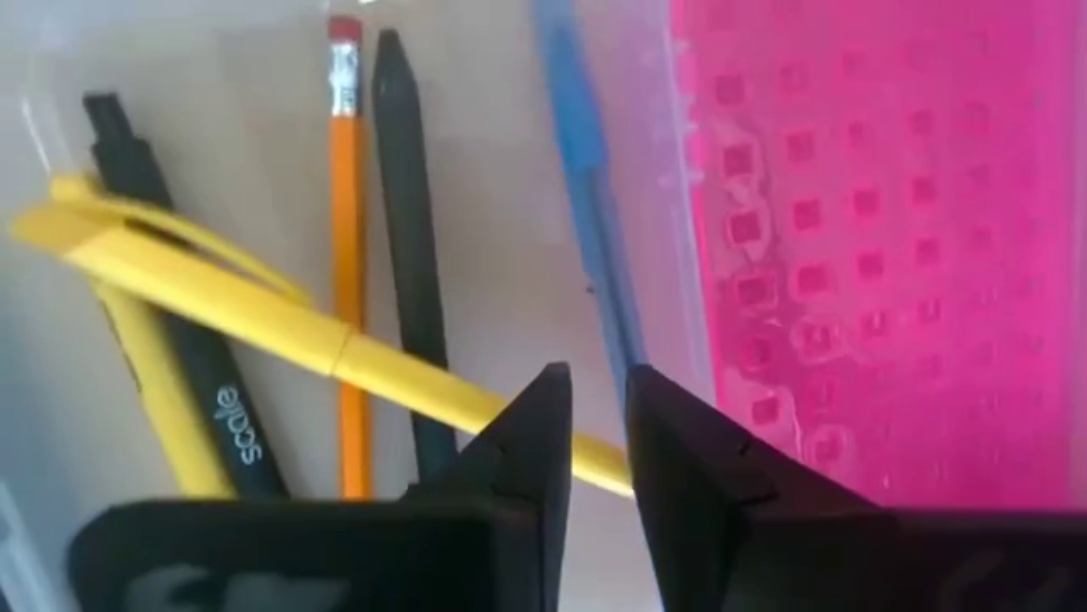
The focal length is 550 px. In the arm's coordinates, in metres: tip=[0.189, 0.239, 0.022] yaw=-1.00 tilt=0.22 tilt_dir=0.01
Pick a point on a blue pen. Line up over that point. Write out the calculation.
Blue pen: at (586, 204)
Going straight down, the gripper lands at: (569, 359)
Offset right in the image ≈ 0.004 m
Offset up in the image ≈ 0.038 m
Image right, in the arm's axes = (cos(yaw), sin(yaw)) = (cos(-1.00), sin(-1.00)) = (0.540, -0.841)
Image up, in the arm's axes = (-sin(yaw), cos(yaw)) = (0.841, 0.540)
Move = offset right × image right + offset up × image up = 0.004 × (0.540, -0.841) + 0.038 × (0.841, 0.540) = (0.034, 0.017) m
Goal = tip + move = (0.189, 0.239) + (0.034, 0.017) = (0.223, 0.256) m
Length of the move = √(0.034² + 0.017²) = 0.038 m
Lined up before moving (within 0.02 m)? 0.038 ≥ 0.02, so no
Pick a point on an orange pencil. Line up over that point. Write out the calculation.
Orange pencil: at (349, 255)
Going straight down, the gripper lands at: (569, 359)
Offset right in the image ≈ -0.049 m
Offset up in the image ≈ 0.027 m
Image right, in the arm's axes = (cos(yaw), sin(yaw)) = (cos(-1.00), sin(-1.00)) = (0.540, -0.841)
Image up, in the arm's axes = (-sin(yaw), cos(yaw)) = (0.841, 0.540)
Move = offset right × image right + offset up × image up = -0.049 × (0.540, -0.841) + 0.027 × (0.841, 0.540) = (-0.004, 0.056) m
Goal = tip + move = (0.189, 0.239) + (-0.004, 0.056) = (0.185, 0.295) m
Length of the move = √((-0.004)² + 0.056²) = 0.056 m
Lined up before moving (within 0.02 m)? 0.056 ≥ 0.02, so no
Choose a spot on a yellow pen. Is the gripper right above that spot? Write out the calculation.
Yellow pen: at (257, 306)
Going straight down, the gripper lands at: (569, 359)
Offset right in the image ≈ -0.066 m
Offset up in the image ≈ 0.018 m
Image right, in the arm's axes = (cos(yaw), sin(yaw)) = (cos(-1.00), sin(-1.00)) = (0.540, -0.841)
Image up, in the arm's axes = (-sin(yaw), cos(yaw)) = (0.841, 0.540)
Move = offset right × image right + offset up × image up = -0.066 × (0.540, -0.841) + 0.018 × (0.841, 0.540) = (-0.021, 0.065) m
Goal = tip + move = (0.189, 0.239) + (-0.021, 0.065) = (0.168, 0.304) m
Length of the move = √((-0.021)² + 0.065²) = 0.068 m
Lined up (within 0.02 m)? 0.068 ≥ 0.02, so no
